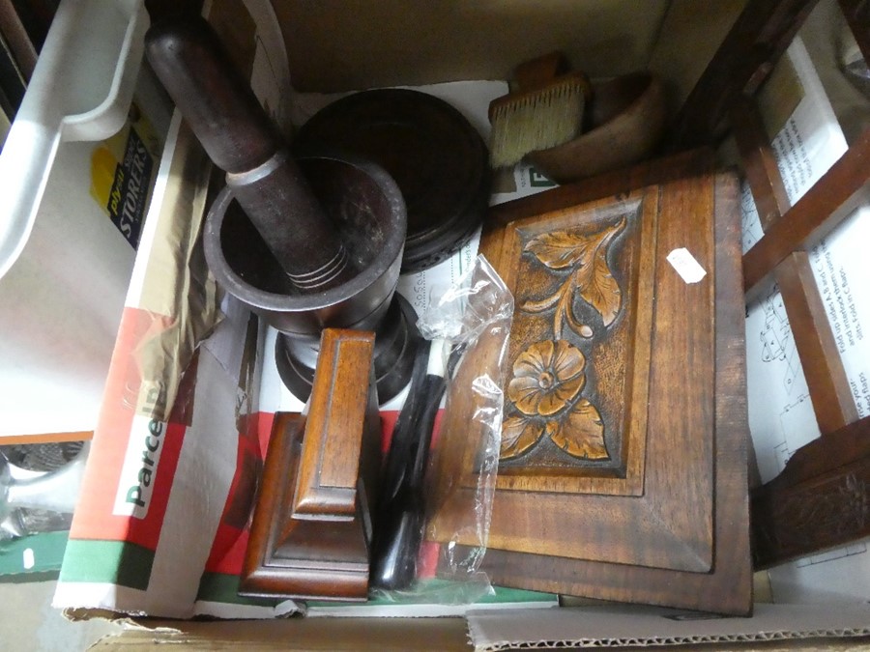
Of the clear plastic bag and the wooden mortar and pestle at (291, 219), the one nearer the lens is the wooden mortar and pestle.
Of the wooden brush and the wooden pestle at (247, 152), the one nearer the lens is the wooden pestle.
The estimated width of the clear plastic bag is 2.7 inches.
The depth at the wooden bowl is 23.7 inches.
The width of the wooden mortar and pestle at (291, 219) is 4.5 inches.
